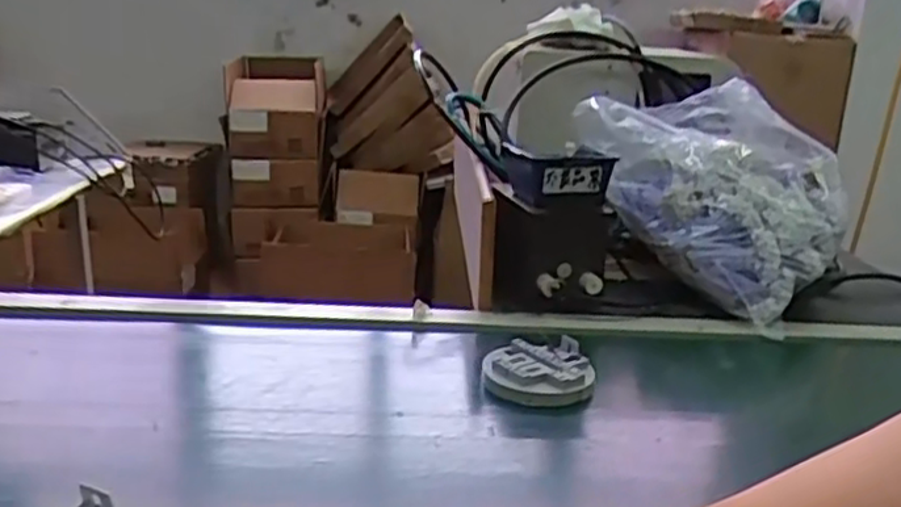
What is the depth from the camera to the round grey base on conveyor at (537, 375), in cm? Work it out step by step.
Opposite edges: (480, 375), (594, 368)
Physical span across the line of sight ~ 10.7 cm
Apparent span = sqrt((594 - 480)**2 + (375 - 368)**2) = 114 px
Focal length ~ 840 px
Depth = focal length * physical span / apparent span = 840 * 10.7 / 114 = 78.8 cm
